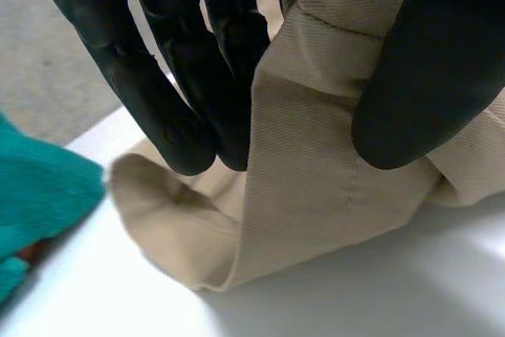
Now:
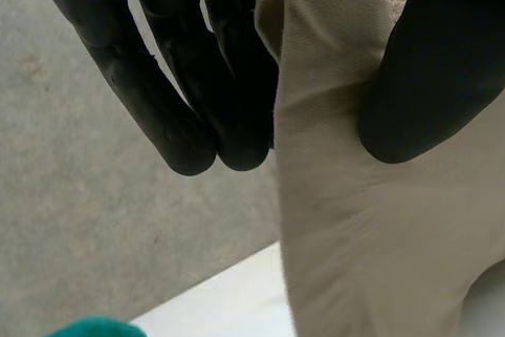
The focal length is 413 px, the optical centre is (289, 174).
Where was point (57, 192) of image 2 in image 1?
out of view
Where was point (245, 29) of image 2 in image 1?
moved
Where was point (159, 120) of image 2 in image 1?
on the gripper
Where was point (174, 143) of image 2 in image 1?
on the gripper
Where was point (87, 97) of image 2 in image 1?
out of view
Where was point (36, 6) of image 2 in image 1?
out of view
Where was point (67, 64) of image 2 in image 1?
out of view
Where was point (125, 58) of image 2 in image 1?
on the gripper
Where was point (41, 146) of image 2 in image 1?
out of view
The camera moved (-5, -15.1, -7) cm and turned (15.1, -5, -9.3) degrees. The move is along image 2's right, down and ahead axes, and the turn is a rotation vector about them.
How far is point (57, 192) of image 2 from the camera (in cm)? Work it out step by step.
In image 1: out of view, so can't triangulate
Depth by eye ≈ 59.9 cm
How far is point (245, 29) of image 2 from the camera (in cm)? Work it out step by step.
In image 1: it moved, so can't triangulate
Depth by eye ≈ 13.2 cm
